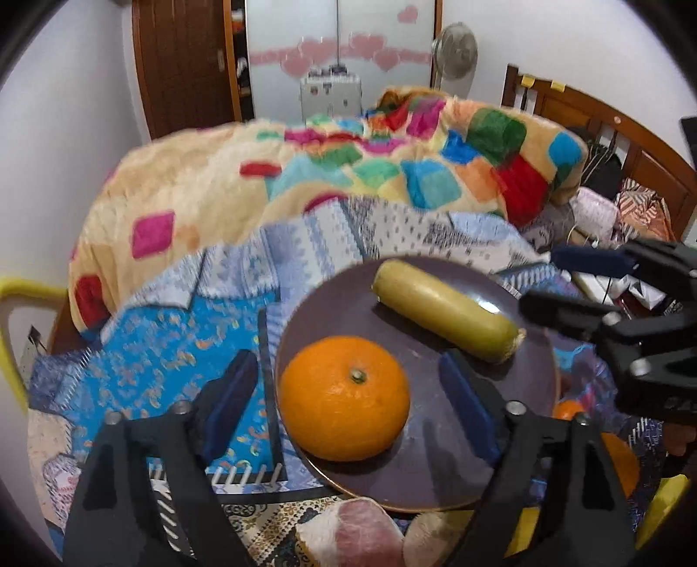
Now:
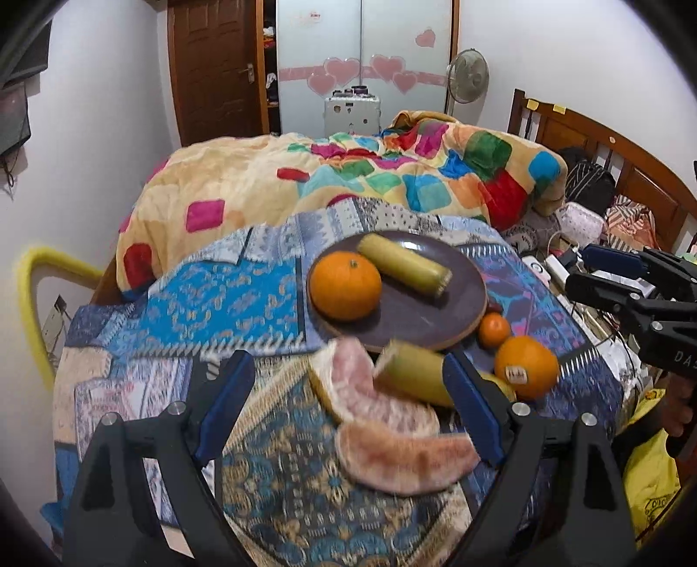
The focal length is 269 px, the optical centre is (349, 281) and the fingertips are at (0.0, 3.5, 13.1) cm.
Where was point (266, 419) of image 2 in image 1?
out of view
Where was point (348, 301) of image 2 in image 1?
[353, 438]
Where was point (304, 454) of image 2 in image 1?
out of view
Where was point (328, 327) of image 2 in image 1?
[320, 472]
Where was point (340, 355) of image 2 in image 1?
[347, 528]
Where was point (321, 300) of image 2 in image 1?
[306, 439]
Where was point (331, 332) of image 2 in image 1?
[325, 479]
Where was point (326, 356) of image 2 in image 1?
[325, 528]
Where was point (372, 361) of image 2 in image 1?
[399, 529]
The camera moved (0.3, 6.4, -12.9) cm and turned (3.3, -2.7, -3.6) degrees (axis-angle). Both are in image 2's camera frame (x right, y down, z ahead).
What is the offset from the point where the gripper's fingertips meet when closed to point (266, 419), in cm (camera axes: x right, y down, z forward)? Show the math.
In image 1: out of view, so can't triangulate
Estimated depth ≈ 18.9 cm
Right of the camera ≈ -6.7 cm
Down from the camera ≈ 11.2 cm
Offset = (right, down, depth) - fingertips = (-6.7, 11.2, 18.9) - (0.0, 3.5, 13.1) = (-6.7, 7.7, 5.8) cm
If I closed now, would that point be between the fingertips? no
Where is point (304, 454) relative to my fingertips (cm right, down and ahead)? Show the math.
In image 1: out of view, so can't triangulate
Estimated depth ≈ 16.8 cm
Right of the camera ≈ -3.4 cm
Down from the camera ≈ 12.9 cm
Offset = (right, down, depth) - fingertips = (-3.4, 12.9, 16.8) - (0.0, 3.5, 13.1) = (-3.4, 9.4, 3.7) cm
If I closed now, would that point be between the fingertips? no
